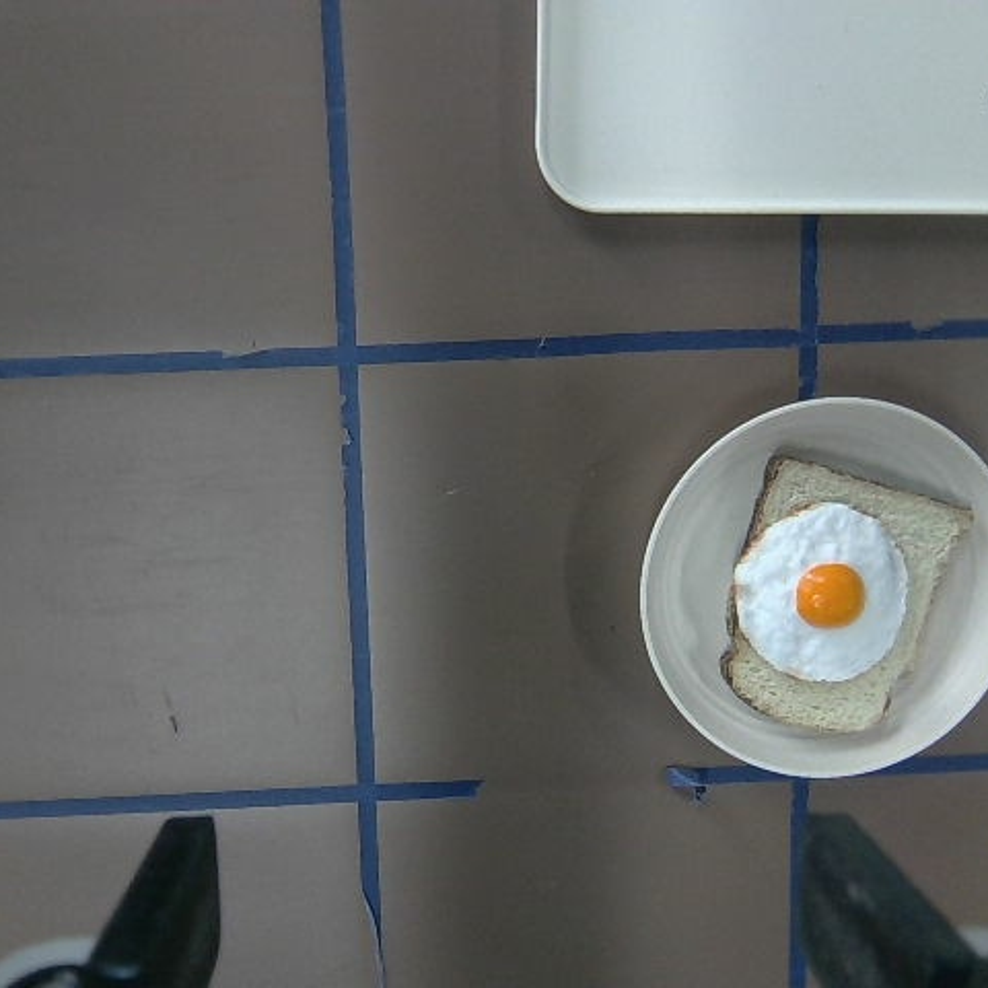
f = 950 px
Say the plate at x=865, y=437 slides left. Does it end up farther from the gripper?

no

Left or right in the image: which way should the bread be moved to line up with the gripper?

left

